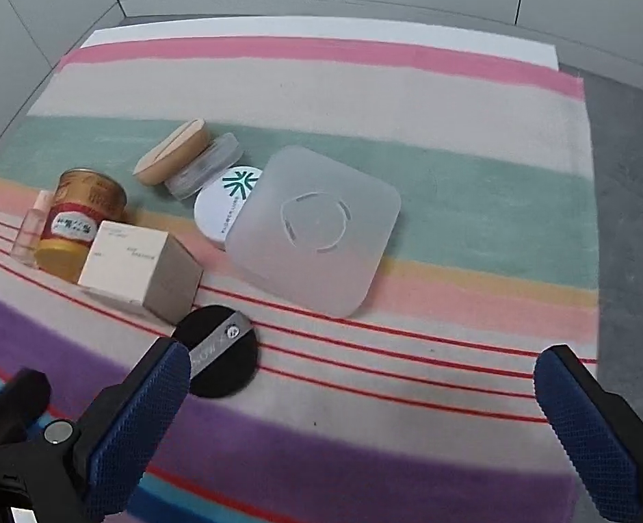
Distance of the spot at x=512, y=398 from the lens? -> 20.1cm
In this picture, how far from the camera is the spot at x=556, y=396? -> 9.2cm
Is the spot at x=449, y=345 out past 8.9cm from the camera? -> yes
